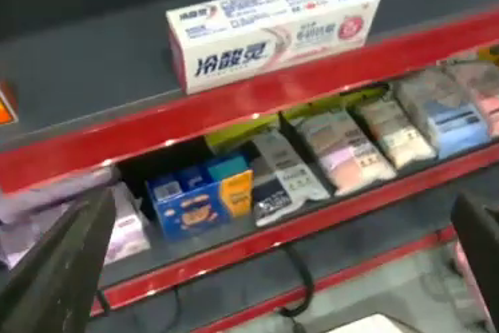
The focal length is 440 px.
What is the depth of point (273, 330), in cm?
123.5
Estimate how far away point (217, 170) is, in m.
0.69
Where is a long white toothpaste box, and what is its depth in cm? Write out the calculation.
Pixel: (256, 32)
Edges: (174, 53), (377, 3)
Span in pixels = √((377 - 174)² + (53 - 3)²) = 209 px
Actual span ≈ 19.2 cm
Distance = focal length · actual span / span in pixels = 440 · 19.2 / 209 = 40.4 cm
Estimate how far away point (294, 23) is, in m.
0.38
